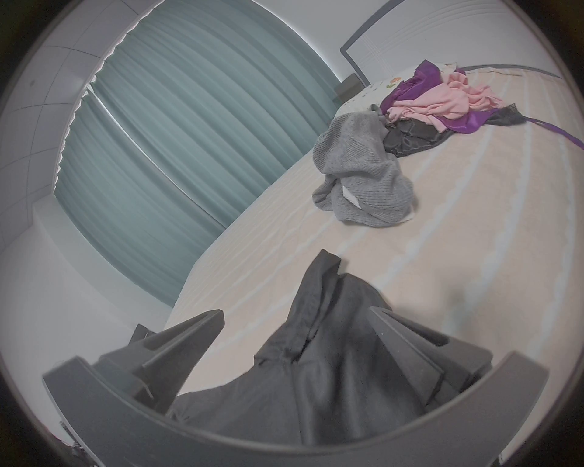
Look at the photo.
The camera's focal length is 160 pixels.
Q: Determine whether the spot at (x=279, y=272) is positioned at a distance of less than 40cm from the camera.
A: Yes
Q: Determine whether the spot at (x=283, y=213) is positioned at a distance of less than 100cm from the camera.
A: Yes
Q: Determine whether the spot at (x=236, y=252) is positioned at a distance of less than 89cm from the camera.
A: Yes
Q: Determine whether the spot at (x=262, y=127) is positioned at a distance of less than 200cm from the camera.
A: Yes
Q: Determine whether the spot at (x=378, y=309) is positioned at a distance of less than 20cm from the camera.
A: Yes
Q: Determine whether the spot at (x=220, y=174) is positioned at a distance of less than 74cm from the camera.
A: No
